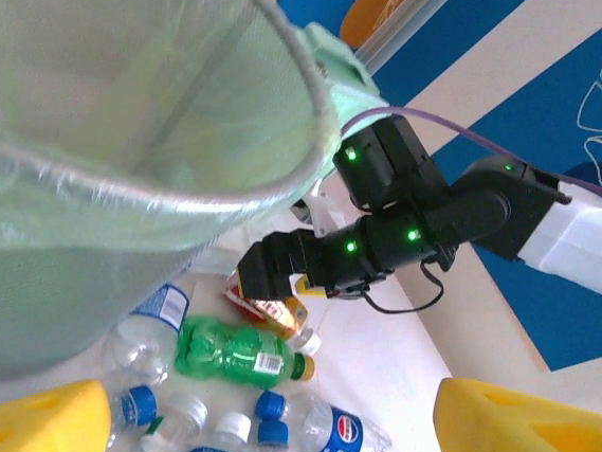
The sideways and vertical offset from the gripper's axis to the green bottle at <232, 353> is 0.034 m to the left and 0.197 m down.
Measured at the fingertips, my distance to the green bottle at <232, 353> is 0.320 m.
